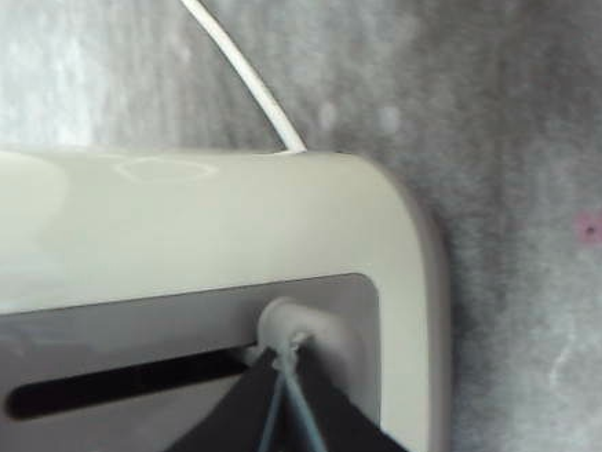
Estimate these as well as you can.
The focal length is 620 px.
Input: how much further is the surface at 378,83 than the surface at 179,393 from the cam
Roughly is fine.
Output: 10 cm
Input: What depth does the camera see the grey button at 292,324 at? Roughly is fine.
Output: 15 cm
Input: I'm trying to figure out how much farther back the surface at 405,0 is than the surface at 3,408. Any idea? Roughly is fine.
Output: 10 cm
